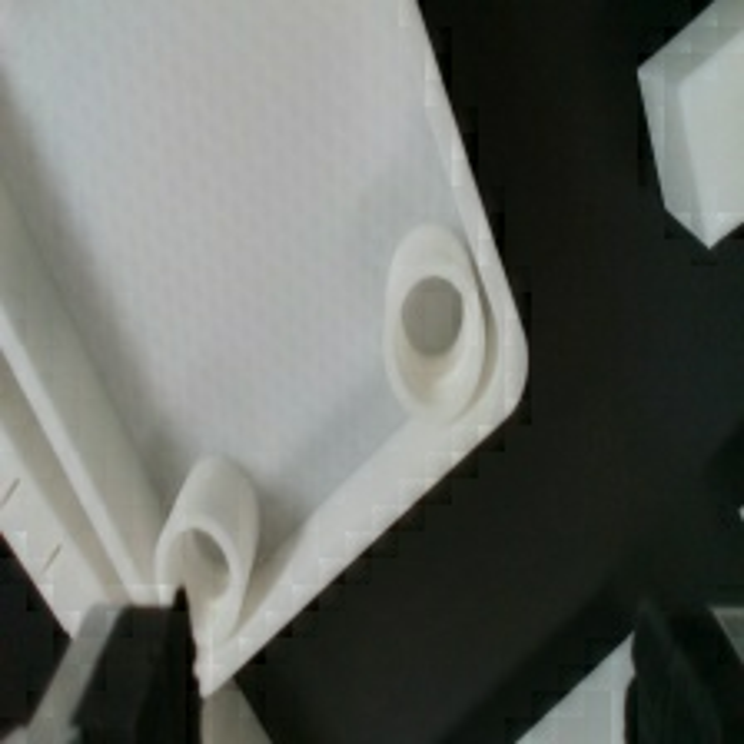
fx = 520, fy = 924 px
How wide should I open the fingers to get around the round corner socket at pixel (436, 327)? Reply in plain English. I'd put it at 3.1 cm.
